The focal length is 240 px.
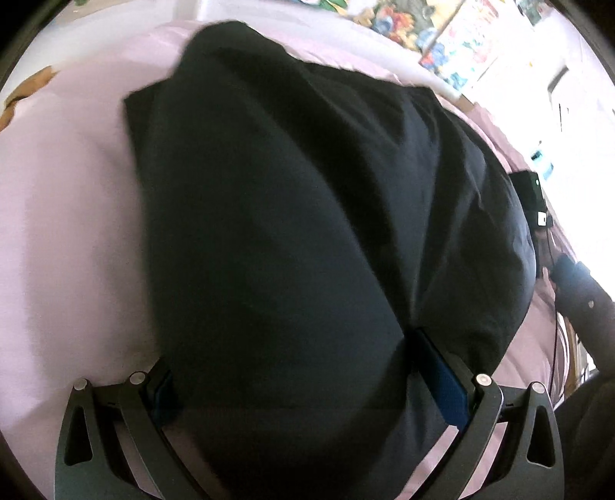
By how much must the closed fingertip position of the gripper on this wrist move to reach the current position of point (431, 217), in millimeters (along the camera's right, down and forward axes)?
(78, -61, 2)

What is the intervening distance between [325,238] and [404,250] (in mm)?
44

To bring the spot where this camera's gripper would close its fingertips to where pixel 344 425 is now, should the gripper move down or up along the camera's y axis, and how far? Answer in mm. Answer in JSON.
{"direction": "down", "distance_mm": 29}

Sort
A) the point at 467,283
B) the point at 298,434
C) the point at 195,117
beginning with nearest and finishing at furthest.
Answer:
the point at 298,434
the point at 195,117
the point at 467,283

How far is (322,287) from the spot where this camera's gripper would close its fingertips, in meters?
0.052

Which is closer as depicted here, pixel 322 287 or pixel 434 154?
pixel 322 287

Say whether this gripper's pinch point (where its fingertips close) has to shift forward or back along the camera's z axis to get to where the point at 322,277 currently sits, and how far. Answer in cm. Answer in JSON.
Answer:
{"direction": "back", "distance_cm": 4.5}

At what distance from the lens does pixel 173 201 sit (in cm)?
8.1

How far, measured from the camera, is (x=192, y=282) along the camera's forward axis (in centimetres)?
7.6

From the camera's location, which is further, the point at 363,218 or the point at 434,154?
the point at 434,154

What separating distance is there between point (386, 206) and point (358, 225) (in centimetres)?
1.7

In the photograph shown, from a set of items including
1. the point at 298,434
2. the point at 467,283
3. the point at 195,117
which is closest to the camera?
the point at 298,434

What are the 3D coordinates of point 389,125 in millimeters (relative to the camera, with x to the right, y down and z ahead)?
(50, -83, 123)

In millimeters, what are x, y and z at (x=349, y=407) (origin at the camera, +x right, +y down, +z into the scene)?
(16, 57, 77)

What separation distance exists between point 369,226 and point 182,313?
0.287 feet

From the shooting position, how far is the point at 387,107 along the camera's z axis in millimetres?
128

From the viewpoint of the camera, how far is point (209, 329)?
0.073 m

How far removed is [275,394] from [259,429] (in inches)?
0.59

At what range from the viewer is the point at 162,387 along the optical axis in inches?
2.33

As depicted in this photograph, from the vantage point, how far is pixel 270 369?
7.3 cm

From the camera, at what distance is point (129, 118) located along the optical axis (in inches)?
3.72

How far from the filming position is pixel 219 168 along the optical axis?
0.085 metres

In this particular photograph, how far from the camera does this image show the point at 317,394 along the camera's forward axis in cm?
7.4

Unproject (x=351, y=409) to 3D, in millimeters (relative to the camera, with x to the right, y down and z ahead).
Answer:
(17, 58, 77)

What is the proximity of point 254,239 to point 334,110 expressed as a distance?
0.270 feet

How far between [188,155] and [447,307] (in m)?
0.158
